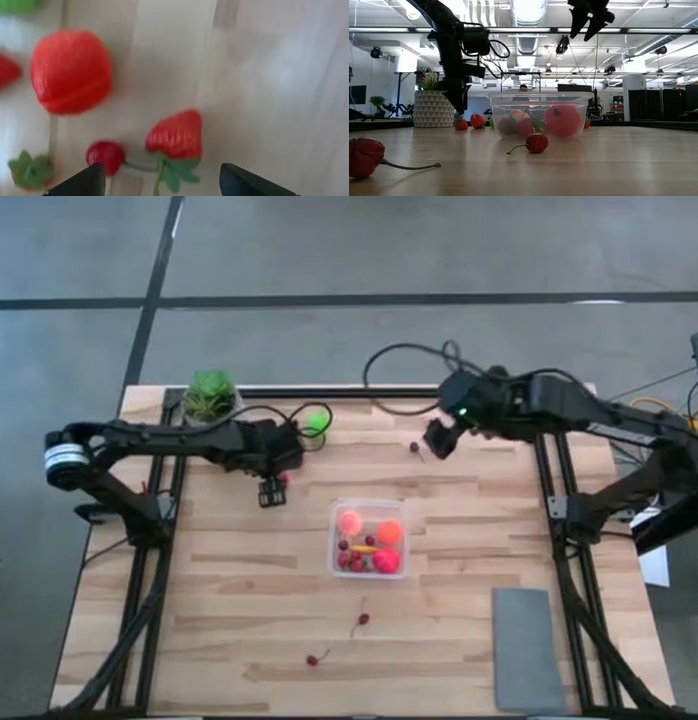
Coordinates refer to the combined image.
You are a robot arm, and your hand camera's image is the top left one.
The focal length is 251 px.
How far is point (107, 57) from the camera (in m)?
0.14
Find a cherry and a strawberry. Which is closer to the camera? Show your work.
Cherry: pixel (105, 156), depth ~ 14.7 cm
Strawberry: pixel (177, 135), depth ~ 12.5 cm
Depths: 12.5 < 14.7
Closer to the camera: strawberry
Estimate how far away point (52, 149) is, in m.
0.18
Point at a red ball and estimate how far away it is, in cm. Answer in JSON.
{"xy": [70, 71], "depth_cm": 12.4}
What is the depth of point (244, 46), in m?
0.14
